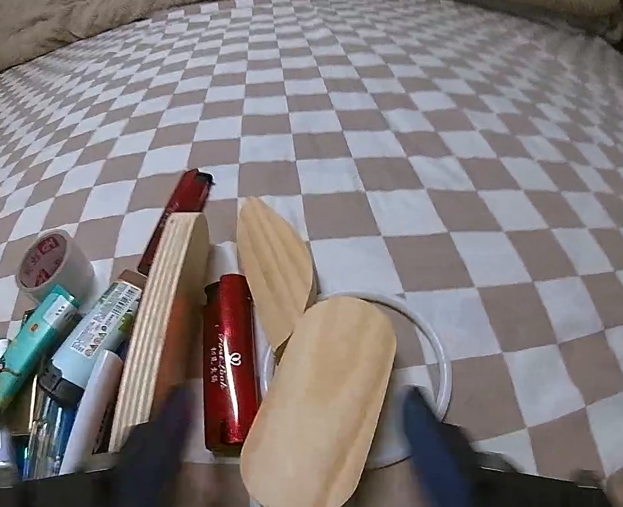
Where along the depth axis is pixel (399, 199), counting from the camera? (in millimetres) 213 mm.
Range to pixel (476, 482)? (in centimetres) 6.0 cm.
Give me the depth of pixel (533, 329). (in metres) 0.152 m.
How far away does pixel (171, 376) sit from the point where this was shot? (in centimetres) 12.5 cm.
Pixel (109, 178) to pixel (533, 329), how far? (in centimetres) 30.2 cm.
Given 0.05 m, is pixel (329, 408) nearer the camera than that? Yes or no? No.
